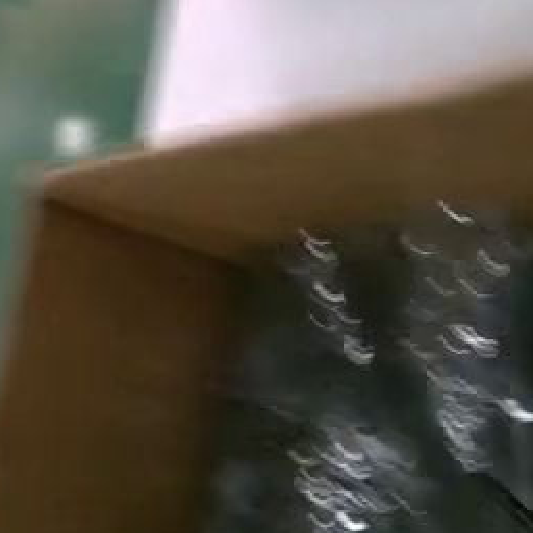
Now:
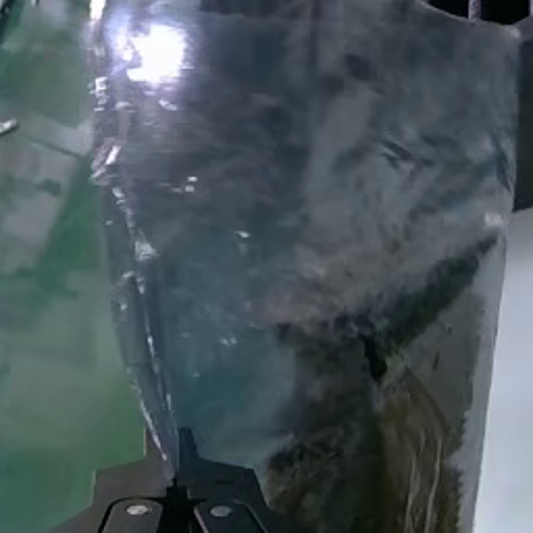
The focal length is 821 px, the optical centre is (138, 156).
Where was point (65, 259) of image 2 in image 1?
out of view
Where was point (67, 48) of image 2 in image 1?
out of view
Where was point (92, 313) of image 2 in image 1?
out of view
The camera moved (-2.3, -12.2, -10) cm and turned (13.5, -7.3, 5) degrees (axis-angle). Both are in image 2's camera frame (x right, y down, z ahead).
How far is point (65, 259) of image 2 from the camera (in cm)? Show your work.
Match in image 1: out of view, so can't triangulate
Depth by eye ≈ 369.8 cm
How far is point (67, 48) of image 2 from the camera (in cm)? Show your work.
Match in image 1: out of view, so can't triangulate
Depth by eye ≈ 497.6 cm
